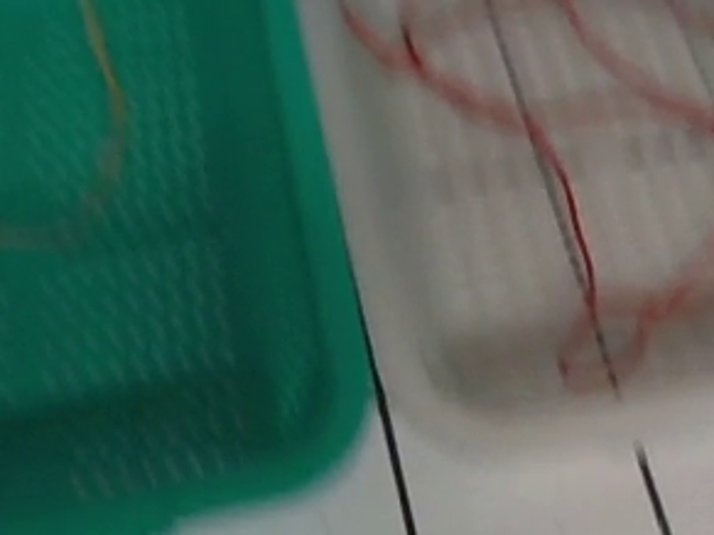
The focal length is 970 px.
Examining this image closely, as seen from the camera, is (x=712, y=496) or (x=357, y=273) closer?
(x=357, y=273)

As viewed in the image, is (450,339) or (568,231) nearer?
(450,339)

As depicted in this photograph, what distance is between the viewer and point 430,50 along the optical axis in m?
0.494

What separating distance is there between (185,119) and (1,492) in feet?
0.619

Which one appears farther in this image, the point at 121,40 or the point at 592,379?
the point at 121,40

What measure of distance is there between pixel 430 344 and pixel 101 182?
16.9 cm

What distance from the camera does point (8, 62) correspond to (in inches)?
19.49

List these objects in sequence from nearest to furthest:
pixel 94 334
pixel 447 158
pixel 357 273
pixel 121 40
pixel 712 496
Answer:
1. pixel 357 273
2. pixel 712 496
3. pixel 94 334
4. pixel 447 158
5. pixel 121 40

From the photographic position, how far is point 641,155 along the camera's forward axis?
1.507 feet

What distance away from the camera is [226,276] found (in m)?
0.433

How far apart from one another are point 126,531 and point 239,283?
16.5 centimetres

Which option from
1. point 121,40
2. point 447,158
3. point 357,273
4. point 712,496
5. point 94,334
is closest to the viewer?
point 357,273

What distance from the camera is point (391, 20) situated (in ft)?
1.647

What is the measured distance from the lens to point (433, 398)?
11.58 inches

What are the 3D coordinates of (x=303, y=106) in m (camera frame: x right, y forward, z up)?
(-0.018, 0.350, 0.056)

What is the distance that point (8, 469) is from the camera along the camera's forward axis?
39.2 cm

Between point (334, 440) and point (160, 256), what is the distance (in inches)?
7.01

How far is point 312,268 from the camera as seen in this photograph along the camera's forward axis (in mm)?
318

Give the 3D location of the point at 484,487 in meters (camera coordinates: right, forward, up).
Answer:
(0.052, 0.386, -0.089)

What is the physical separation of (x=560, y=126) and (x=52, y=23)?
0.840 feet

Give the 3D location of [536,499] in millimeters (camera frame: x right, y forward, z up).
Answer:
(72, 383, -94)

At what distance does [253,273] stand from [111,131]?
0.112m

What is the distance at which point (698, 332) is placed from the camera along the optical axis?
0.411 metres
